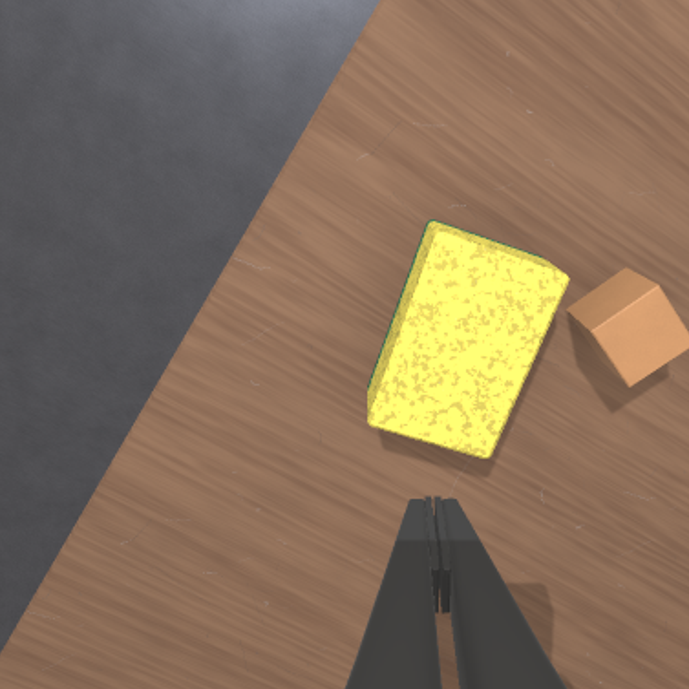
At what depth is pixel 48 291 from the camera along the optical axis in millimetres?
921

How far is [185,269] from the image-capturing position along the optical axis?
35.44 inches

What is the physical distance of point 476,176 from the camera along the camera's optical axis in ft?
0.839

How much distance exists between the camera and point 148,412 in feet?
0.994

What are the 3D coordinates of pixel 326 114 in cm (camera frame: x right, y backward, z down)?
(-0.8, -24.9, -10.0)

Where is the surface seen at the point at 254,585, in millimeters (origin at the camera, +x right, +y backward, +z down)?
(-49, -339, 136)

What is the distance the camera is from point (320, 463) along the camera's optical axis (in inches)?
12.22

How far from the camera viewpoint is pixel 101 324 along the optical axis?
936mm

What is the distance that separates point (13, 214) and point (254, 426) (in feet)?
2.491

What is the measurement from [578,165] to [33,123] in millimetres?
825

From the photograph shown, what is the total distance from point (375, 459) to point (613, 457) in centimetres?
12.7

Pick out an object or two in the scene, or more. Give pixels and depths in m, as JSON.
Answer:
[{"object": "cube", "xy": [631, 326], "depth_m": 0.242}, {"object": "sponge", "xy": [461, 339], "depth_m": 0.242}]

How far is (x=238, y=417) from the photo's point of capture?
302 millimetres

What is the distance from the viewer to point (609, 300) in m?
0.253
